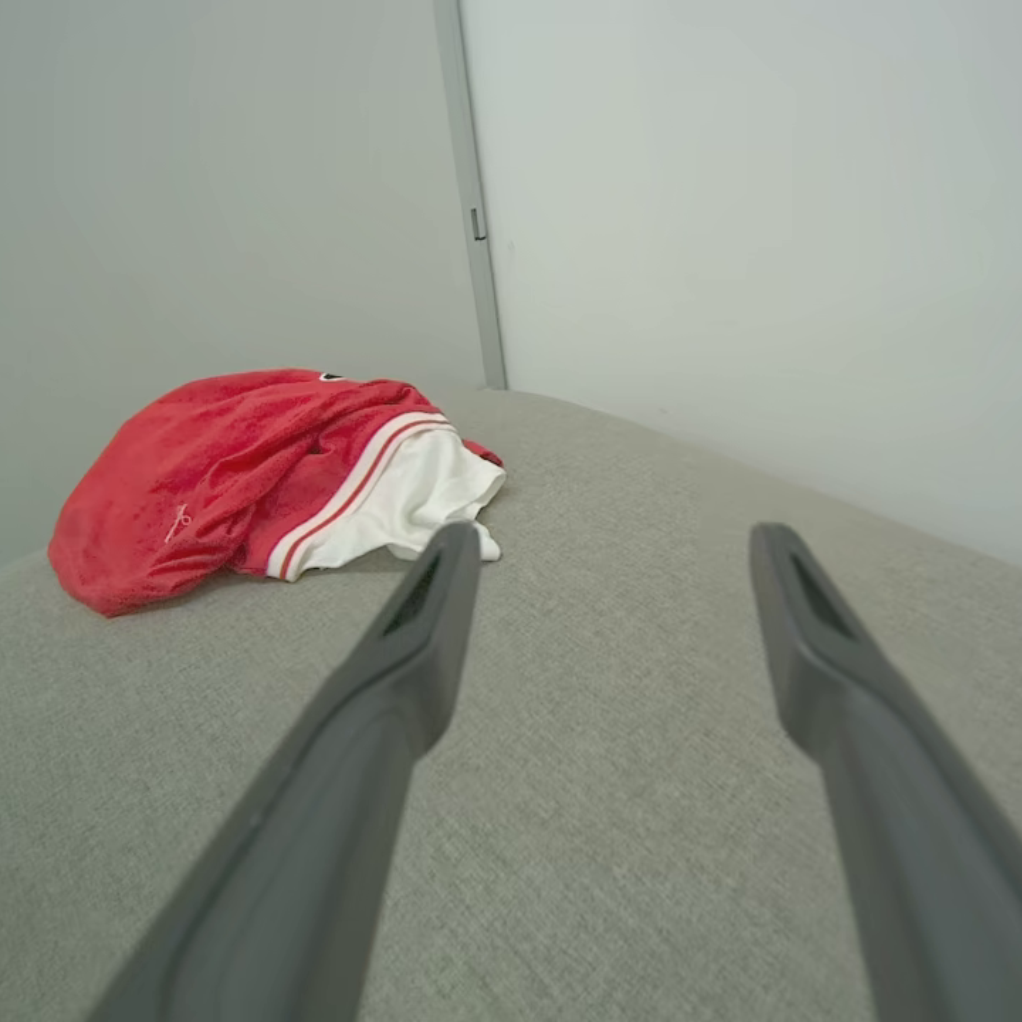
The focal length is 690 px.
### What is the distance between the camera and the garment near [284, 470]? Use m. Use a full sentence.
The garment near [284, 470] lies at roughly 0.400 m from the camera.

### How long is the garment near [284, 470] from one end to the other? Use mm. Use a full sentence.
Tip to tip, the garment near [284, 470] measures about 249 mm.

